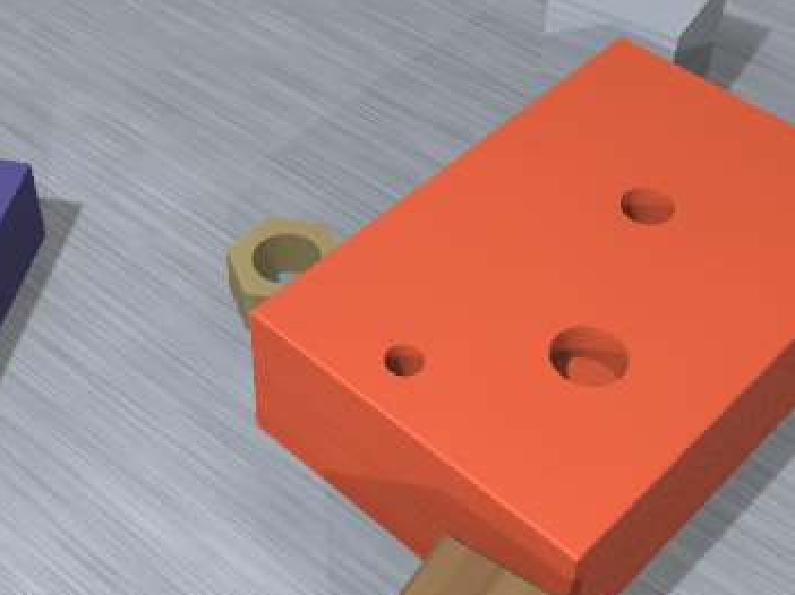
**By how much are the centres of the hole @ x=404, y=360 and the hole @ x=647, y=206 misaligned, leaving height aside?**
7 centimetres

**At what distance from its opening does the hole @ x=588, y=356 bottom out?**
1 centimetre

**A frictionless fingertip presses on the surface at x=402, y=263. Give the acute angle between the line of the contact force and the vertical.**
0 deg

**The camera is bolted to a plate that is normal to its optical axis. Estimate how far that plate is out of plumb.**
48 deg

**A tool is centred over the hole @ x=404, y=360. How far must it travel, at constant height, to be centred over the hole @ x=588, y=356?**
4 centimetres

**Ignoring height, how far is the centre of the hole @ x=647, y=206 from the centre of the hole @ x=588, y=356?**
5 centimetres

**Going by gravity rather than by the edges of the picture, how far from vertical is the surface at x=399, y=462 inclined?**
0 deg

